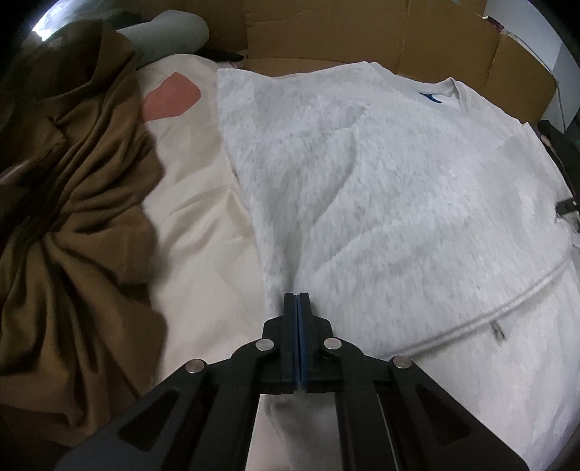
the point at (117, 331) depth (from camera) (inches): 3.4
the point at (397, 268) depth (from camera) (inches): 4.8
the point at (360, 151) depth (from camera) (inches): 6.6
the point at (269, 207) depth (from camera) (inches): 5.3
the point at (239, 181) depth (from camera) (inches): 5.7
the point at (191, 255) depth (from camera) (inches): 5.1
measured depth of the point at (282, 397) (inches): 3.9
